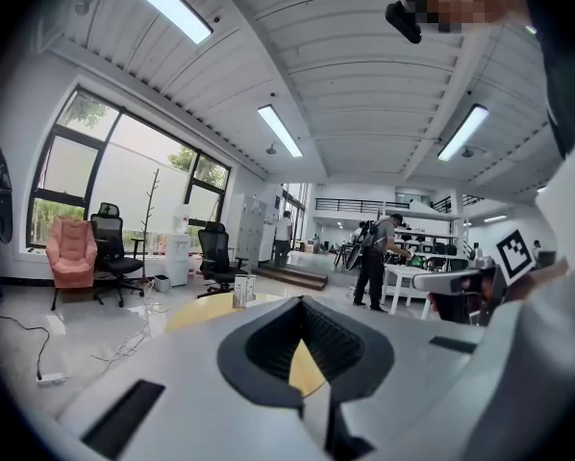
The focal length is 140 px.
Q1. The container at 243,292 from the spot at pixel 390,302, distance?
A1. My estimate is 9.5 feet.

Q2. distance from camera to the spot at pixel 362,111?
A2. Close to 4.9 feet.

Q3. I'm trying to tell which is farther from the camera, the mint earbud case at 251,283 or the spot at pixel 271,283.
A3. I can't find the mint earbud case in this picture.

